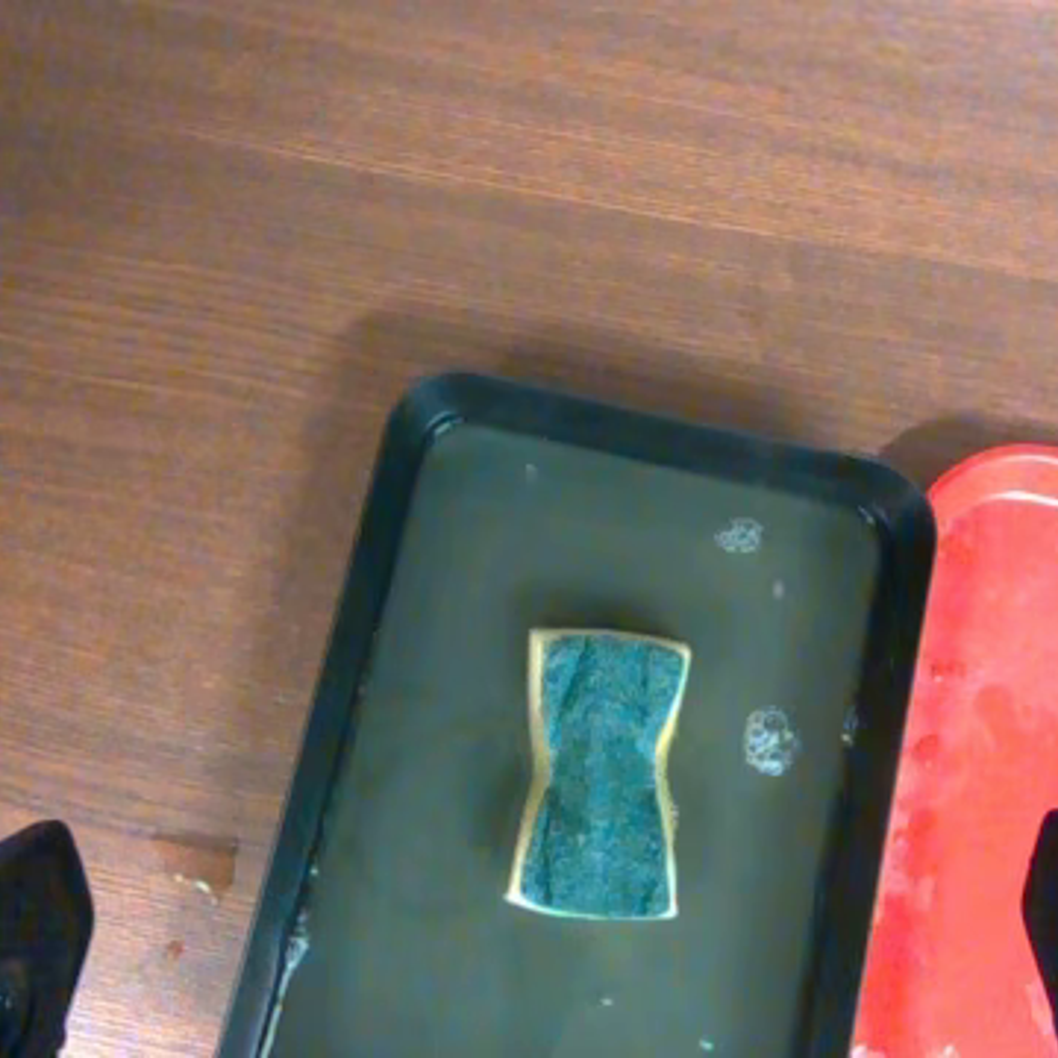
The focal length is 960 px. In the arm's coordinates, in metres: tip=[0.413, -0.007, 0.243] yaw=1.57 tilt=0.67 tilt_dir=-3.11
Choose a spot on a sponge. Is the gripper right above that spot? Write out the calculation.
Sponge: at (592, 871)
Going straight down, the gripper lands at: (570, 775)
Offset right in the image ~ 0.007 m
Offset up in the image ~ -0.029 m
Image right, in the arm's axes = (cos(yaw), sin(yaw)) = (cos(1.57), sin(1.57)) = (0.001, 1.000)
Image up, in the arm's axes = (-sin(yaw), cos(yaw)) = (-1.000, 0.001)
Move = offset right * image right + offset up * image up = 0.007 * (0.001, 1.000) + (-0.029) * (-1.000, 0.001) = (0.029, 0.007) m
Target = tip + move = (0.413, -0.007) + (0.029, 0.007) = (0.442, 0.000) m
Distance to move = sqrt(0.029**2 + 0.007**2) = 0.030 m
Lined up (within 0.02 m)? 0.030 >= 0.02, so no
